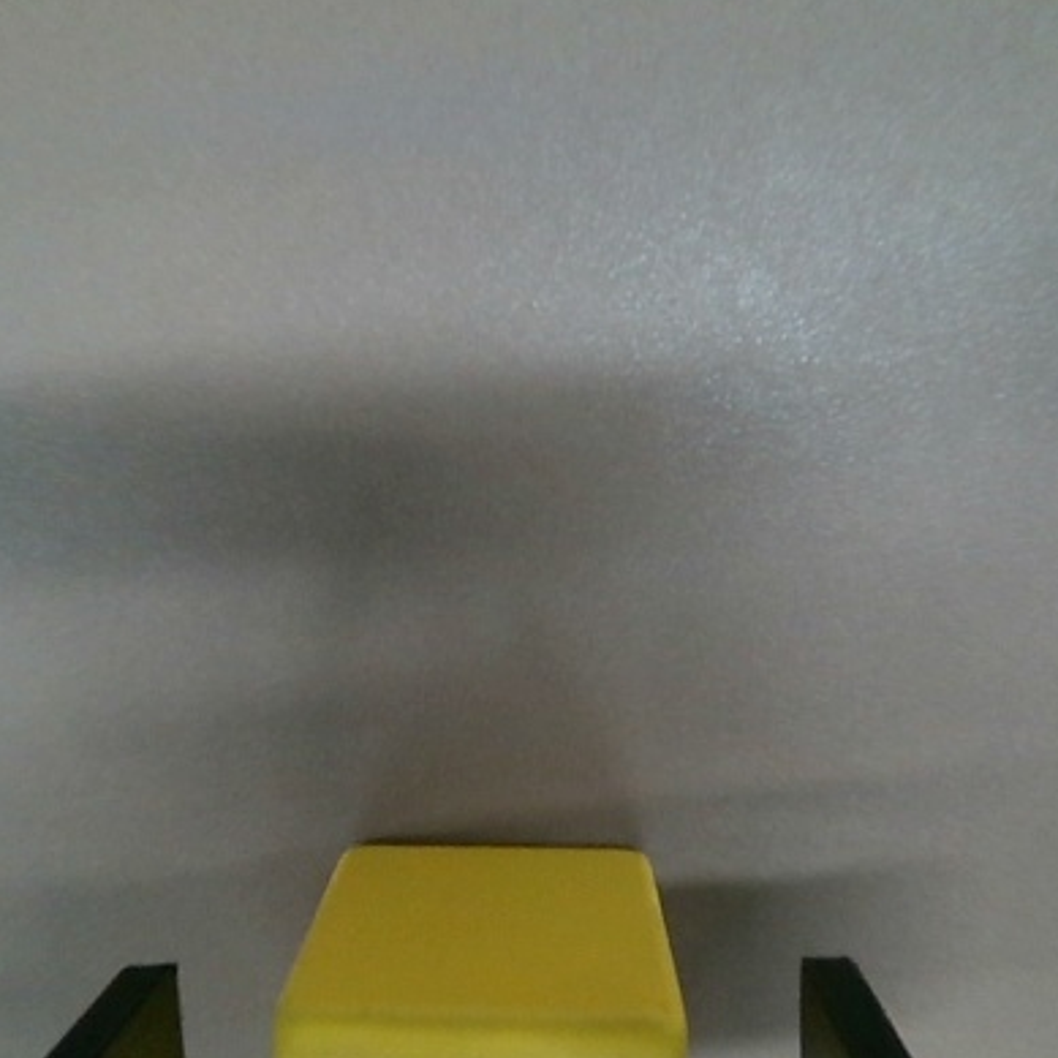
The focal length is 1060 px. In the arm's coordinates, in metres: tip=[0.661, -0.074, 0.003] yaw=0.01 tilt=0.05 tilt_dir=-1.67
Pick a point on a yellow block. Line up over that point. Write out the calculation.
Yellow block: at (480, 1015)
Spot straight below the gripper: (492, 980)
Offset right in the picture ≈ 0.001 m
Offset up in the picture ≈ 0.015 m (as if seen from straight overhead; perspective puts the point's pixel below the landing spot)
Picture right, in the arm's axes = (cos(yaw), sin(yaw)) = (cos(0.01), sin(0.01)) = (1.000, 0.010)
Picture up, in the arm's axes = (-sin(yaw), cos(yaw)) = (-0.010, 1.000)
Move = offset right × picture right + offset up × picture up = 0.001 × (1.000, 0.010) + 0.015 × (-0.010, 1.000) = (0.001, 0.015) m
Goal = tip + move = (0.661, -0.074) + (0.001, 0.015) = (0.662, -0.059) m
Length of the move = √(0.001² + 0.015²) = 0.015 m
Lined up before the move (within 0.02 m)? 0.015 < 0.02, so yes
